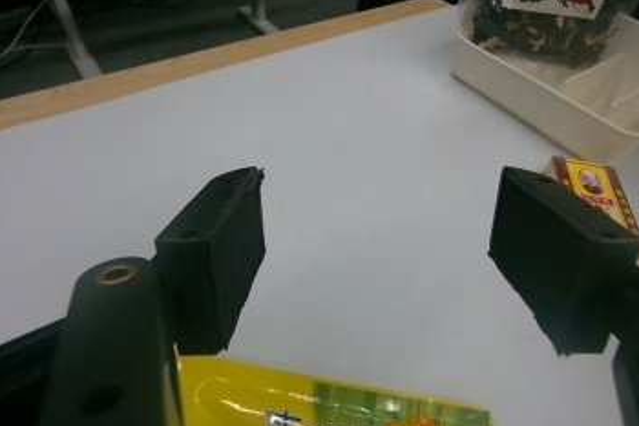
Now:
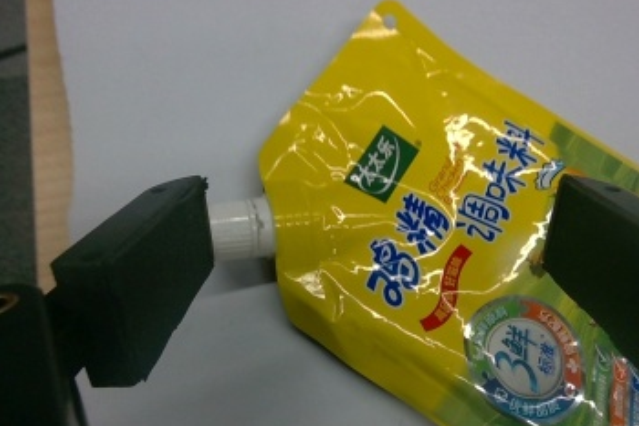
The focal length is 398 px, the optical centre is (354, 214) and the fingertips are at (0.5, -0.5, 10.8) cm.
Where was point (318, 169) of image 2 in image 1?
out of view
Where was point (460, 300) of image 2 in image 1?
out of view
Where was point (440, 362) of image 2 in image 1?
out of view
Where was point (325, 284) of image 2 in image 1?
out of view
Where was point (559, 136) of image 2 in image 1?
[320, 391]
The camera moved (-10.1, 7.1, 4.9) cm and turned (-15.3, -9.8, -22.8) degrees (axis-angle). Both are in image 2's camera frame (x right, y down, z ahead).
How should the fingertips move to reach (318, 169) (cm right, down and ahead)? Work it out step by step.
Same point in image 1: out of view, so can't triangulate
Depth by eye ~ 15.7 cm
Right of the camera = (x - centre x) * depth / focal length = (318 - 354) * 15.7 / 398 = -1.4 cm
Down from the camera = (y - centre y) * depth / focal length = (169 - 214) * 15.7 / 398 = -1.8 cm
Offset = (right, down, depth) - fingertips = (-1.4, -1.8, 15.7) - (0.5, -0.5, 10.8) = (-1.9, -1.3, 4.9) cm
If I closed now, would that point be between the fingertips? no
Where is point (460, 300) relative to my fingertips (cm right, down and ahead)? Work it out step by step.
Same point in image 1: out of view, so can't triangulate
Depth by eye ~ 14.3 cm
Right of the camera = (x - centre x) * depth / focal length = (460 - 354) * 14.3 / 398 = 3.8 cm
Down from the camera = (y - centre y) * depth / focal length = (300 - 214) * 14.3 / 398 = 3.1 cm
Offset = (right, down, depth) - fingertips = (3.8, 3.1, 14.3) - (0.5, -0.5, 10.8) = (3.3, 3.6, 3.5) cm
If I closed now, would that point be between the fingertips? no
